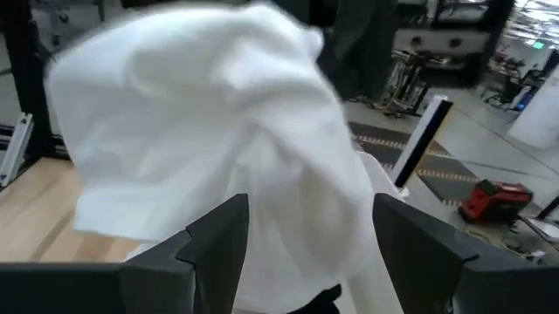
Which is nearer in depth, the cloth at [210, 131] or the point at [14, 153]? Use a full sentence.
Between the cloth at [210, 131] and the point at [14, 153], the one that comes first in depth is the cloth at [210, 131].
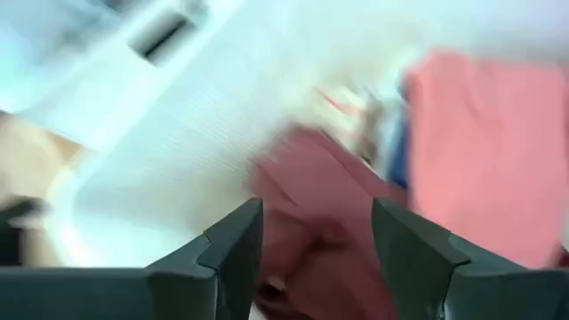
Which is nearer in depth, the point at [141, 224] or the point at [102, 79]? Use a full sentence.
Between the point at [141, 224] and the point at [102, 79], the one that comes first in depth is the point at [141, 224].
